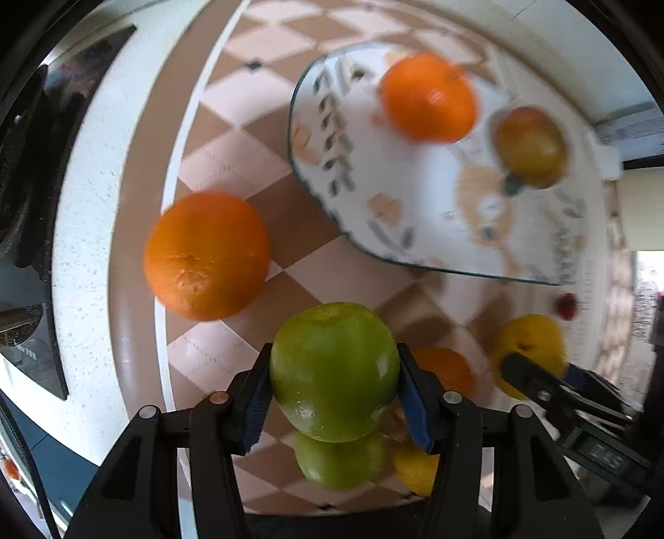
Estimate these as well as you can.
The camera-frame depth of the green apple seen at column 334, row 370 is 8.0 cm.
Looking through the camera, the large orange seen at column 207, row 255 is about 9.3 cm away.
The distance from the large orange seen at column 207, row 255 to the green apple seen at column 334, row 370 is 6.6 cm.
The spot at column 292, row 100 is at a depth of 11.1 cm.
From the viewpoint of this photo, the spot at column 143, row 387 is 13.4 cm away.
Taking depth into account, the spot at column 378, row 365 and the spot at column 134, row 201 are 17.5 cm apart.
